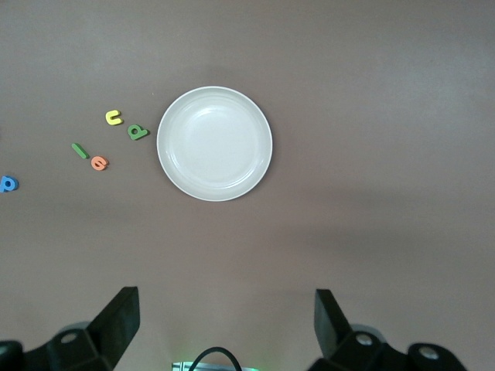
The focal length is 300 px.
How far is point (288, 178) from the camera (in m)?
0.552
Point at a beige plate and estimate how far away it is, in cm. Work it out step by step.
Location: (215, 143)
Edge pixels: (156, 143), (273, 143)
Size in pixels = 273 − 156 = 117 px
Actual size ≈ 20.2 cm
Distance = focal length × actual size ÷ size in pixels = 300 × 20.2 ÷ 117 = 51.8 cm
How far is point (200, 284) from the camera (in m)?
0.602
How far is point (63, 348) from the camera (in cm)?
10.0
